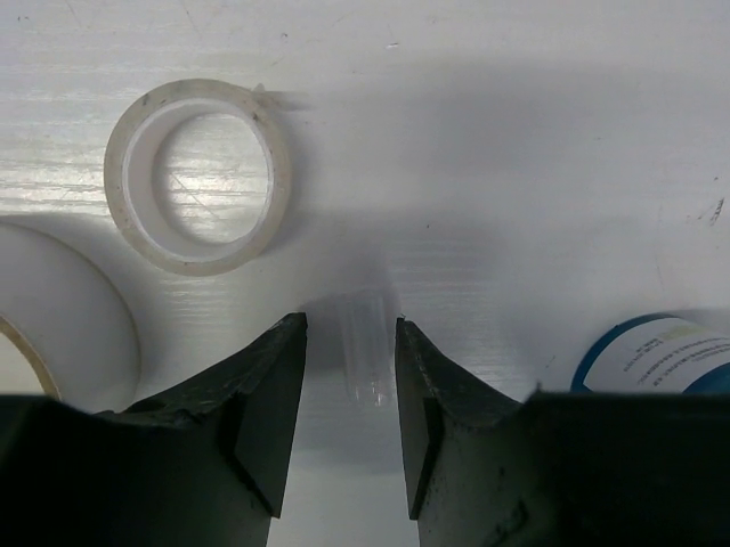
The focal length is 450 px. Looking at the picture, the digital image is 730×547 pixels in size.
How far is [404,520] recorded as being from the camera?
176mm

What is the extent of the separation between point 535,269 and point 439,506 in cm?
11.3

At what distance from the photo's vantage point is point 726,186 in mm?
161

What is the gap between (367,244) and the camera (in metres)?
0.149

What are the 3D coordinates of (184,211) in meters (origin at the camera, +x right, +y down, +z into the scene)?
(-0.056, -0.020, 0.138)

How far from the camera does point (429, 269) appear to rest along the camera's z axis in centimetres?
15.4

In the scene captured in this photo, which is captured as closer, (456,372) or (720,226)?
(456,372)

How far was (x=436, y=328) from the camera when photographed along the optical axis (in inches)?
6.25

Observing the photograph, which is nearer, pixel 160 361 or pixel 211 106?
pixel 211 106

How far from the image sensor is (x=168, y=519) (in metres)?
0.057

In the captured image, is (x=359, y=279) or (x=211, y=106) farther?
(x=359, y=279)

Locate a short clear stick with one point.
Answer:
(367, 358)

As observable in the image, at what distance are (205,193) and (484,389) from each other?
0.100 m

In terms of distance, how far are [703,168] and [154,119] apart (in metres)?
0.181

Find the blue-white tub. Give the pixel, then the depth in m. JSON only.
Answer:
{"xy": [653, 356], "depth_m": 0.148}

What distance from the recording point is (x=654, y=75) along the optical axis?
14.8 cm

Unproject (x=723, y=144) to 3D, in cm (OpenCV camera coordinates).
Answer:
(12.7, -4.7, 15.7)

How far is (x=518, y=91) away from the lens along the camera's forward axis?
14.4cm

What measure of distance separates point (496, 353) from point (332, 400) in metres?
0.062
